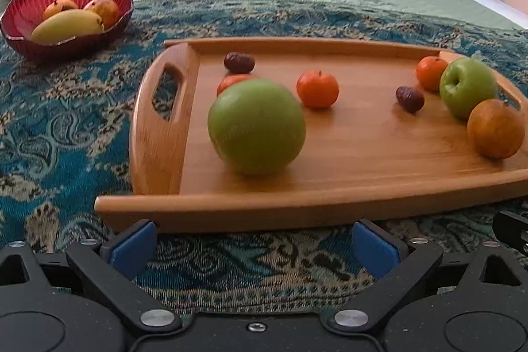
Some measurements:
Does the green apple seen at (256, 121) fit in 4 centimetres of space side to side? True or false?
false
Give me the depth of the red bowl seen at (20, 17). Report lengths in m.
approximately 0.388 metres
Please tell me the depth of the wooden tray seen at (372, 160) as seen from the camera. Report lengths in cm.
approximately 22.5 centimetres
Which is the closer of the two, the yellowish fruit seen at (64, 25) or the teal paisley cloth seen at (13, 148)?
the teal paisley cloth
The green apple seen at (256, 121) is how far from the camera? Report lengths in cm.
approximately 17.9 centimetres
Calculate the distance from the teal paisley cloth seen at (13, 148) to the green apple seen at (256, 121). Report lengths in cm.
approximately 22.9 centimetres
